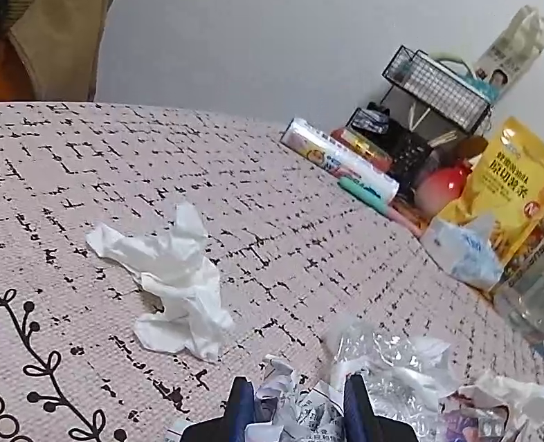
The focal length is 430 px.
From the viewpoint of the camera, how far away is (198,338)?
21.2 centimetres

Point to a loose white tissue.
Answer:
[178, 281]

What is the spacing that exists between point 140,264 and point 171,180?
0.500 ft

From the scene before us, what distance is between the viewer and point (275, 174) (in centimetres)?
53.2

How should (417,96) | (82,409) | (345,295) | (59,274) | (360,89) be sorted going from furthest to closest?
(360,89) → (417,96) → (345,295) → (59,274) → (82,409)

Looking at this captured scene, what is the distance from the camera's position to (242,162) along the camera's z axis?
1.664 feet

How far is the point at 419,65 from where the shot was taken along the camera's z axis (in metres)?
0.93

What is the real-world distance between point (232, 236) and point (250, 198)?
95mm

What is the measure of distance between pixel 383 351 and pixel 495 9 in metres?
1.10

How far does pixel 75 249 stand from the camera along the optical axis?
235 millimetres

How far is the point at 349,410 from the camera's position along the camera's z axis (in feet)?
0.34

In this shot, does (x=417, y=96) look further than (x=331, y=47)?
No

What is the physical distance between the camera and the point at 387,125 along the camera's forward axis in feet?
3.30

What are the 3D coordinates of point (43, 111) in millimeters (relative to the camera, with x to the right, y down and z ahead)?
(-216, -110, 355)

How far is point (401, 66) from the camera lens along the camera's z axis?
0.95 m

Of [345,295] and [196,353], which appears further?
[345,295]

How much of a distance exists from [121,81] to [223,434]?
171.6cm

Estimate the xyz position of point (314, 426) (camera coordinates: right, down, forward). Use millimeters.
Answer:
(11, 56, 107)
